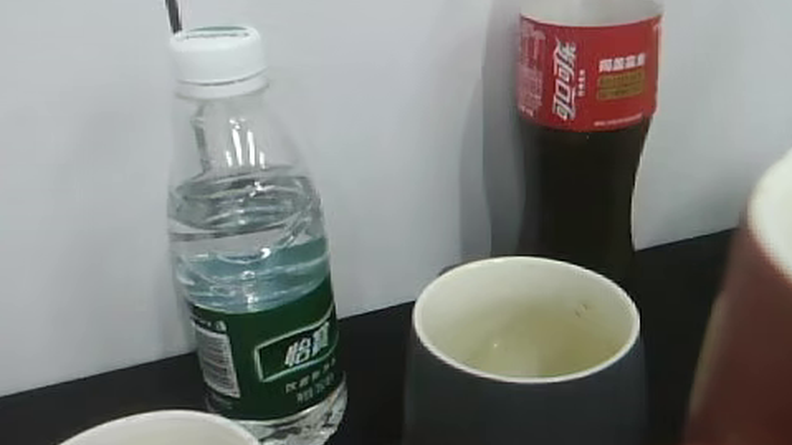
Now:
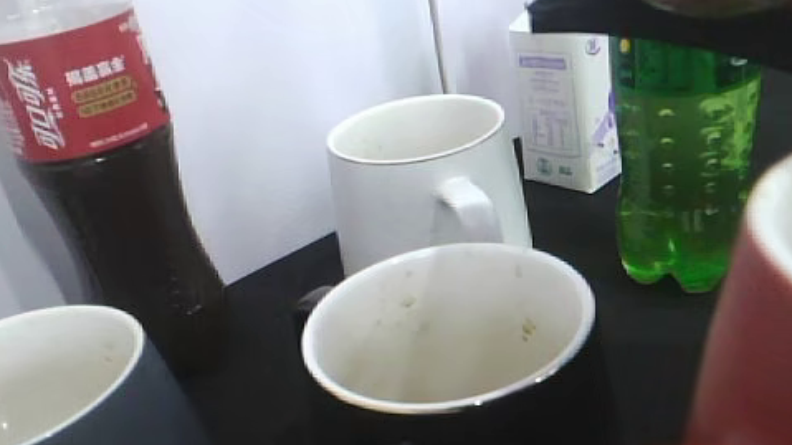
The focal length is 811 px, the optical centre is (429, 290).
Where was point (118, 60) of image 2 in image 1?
[642, 56]
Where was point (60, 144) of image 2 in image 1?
[570, 117]
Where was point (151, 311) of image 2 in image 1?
hidden
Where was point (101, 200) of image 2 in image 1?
[578, 170]
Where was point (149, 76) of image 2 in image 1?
[655, 73]
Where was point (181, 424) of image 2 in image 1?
[641, 394]
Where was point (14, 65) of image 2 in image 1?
[562, 44]
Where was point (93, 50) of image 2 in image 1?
[628, 44]
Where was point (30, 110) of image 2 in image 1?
[558, 83]
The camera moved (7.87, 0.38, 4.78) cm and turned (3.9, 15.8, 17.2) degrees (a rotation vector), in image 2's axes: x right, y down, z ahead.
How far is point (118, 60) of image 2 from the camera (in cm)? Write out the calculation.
Match in image 1: (642, 56)
Lens distortion: small
With the camera's turn undone = (642, 56) rotated by (-3.9, -15.8, -17.2) degrees = (348, 101)
Disparity in x = 348 - 118 = 230 px
Pixels from centre = 348 - 429 = -81 px
Depth = (focal length * move right - pixels from centre * move ahead) / disparity = (811 * 7.87 - (-81) * 4.78) / 230 = (6382.57 - (-387.18)) / 230 = 6769.75 / 230 = 29.4 cm
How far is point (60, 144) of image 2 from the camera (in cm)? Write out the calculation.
Match in image 1: (570, 117)
Lens distortion: small
With the camera's turn undone = (570, 117) rotated by (-3.9, -15.8, -17.2) degrees = (299, 174)
Disparity in x = 299 - 60 = 239 px
Pixels from centre = 299 - 429 = -130 px
Depth = (focal length * move right - pixels from centre * move ahead) / disparity = (811 * 7.87 - (-130) * 4.78) / 239 = (6382.57 - (-621.4)) / 239 = 7003.97 / 239 = 29.3 cm
